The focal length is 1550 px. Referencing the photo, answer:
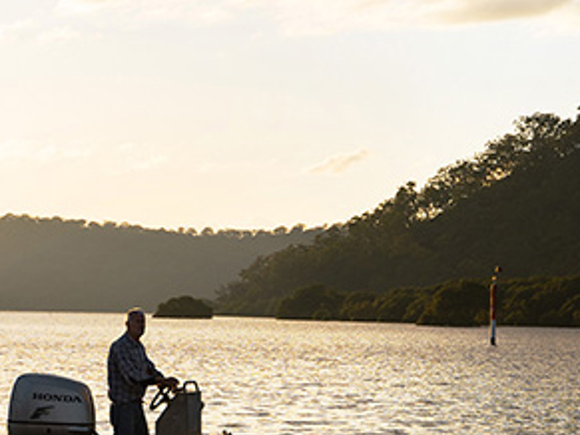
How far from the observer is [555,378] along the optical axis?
72.8m

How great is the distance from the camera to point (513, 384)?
66951 millimetres

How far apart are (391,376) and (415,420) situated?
2812 cm

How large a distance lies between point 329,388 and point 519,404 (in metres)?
9.77

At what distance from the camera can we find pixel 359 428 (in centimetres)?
4137

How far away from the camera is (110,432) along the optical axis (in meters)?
39.5

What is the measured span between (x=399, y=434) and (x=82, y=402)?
17.7 meters

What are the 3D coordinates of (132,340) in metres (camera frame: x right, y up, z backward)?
(-2.31, -1.80, -22.62)

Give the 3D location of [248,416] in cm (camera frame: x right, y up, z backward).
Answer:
(-122, -577, -4506)

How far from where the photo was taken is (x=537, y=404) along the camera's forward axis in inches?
2096

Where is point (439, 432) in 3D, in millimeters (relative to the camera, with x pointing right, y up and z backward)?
(3866, -5570, -40621)

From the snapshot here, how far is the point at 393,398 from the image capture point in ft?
181

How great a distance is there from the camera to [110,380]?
76.4 feet

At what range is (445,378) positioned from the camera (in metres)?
71.8

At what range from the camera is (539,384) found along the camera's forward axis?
67.0 m
